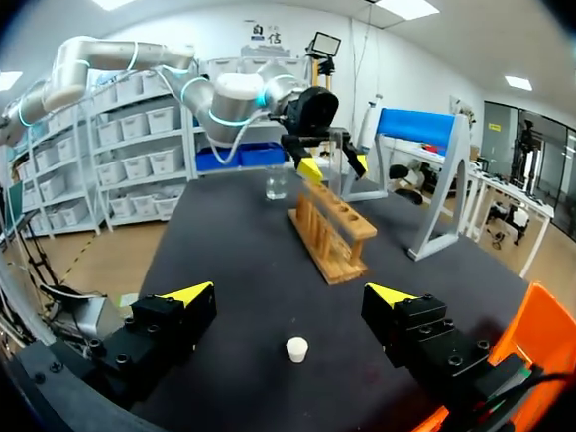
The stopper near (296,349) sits eighteen centimetres from the camera.
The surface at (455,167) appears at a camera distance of twenty-seven centimetres.
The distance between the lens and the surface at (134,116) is one hundred forty-five centimetres.
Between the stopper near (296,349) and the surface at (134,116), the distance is two hundred twenty-five centimetres.
